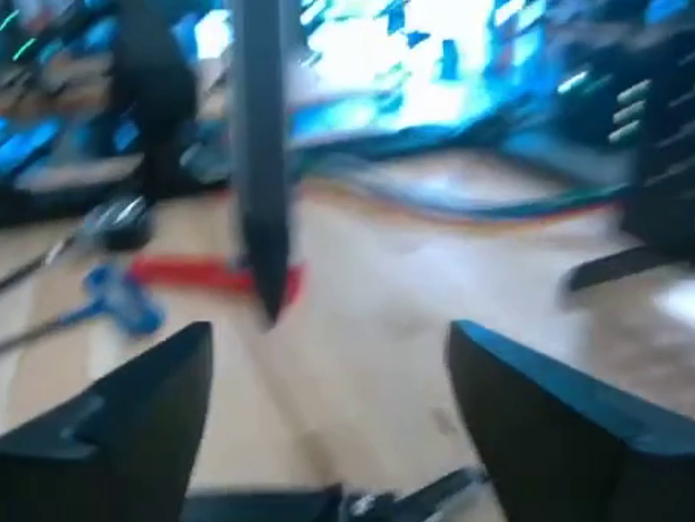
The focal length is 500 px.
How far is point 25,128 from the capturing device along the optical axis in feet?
4.92

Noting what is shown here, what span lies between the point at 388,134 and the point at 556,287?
0.35 meters

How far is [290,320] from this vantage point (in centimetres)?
33.3

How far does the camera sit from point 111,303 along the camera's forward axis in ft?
1.13

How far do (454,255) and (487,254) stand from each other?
0.03m

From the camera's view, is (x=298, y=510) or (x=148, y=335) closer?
(x=298, y=510)

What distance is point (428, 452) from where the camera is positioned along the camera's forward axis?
24.1cm

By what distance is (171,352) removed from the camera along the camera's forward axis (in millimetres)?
84

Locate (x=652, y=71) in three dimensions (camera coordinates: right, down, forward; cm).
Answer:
(19.2, -12.0, 33.2)

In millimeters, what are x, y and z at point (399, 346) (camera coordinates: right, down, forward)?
(31, 52, 309)

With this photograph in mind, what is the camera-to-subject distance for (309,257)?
0.41m

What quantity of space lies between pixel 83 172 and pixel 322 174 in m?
0.29

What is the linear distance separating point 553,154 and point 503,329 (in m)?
0.32

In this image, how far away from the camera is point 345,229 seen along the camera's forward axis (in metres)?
0.45

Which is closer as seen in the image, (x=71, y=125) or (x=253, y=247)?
(x=253, y=247)

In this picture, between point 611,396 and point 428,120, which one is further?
point 428,120

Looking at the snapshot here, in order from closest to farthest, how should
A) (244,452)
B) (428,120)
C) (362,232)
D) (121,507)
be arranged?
(121,507) → (244,452) → (362,232) → (428,120)

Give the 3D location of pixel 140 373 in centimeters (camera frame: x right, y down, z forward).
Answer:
(-3.2, 1.8, 7.5)

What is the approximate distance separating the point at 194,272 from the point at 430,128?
40.3cm

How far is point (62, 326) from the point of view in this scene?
1.065 feet

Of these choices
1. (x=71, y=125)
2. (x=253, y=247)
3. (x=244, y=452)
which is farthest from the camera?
(x=71, y=125)

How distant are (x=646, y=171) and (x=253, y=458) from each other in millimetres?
308

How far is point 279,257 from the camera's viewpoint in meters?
0.14
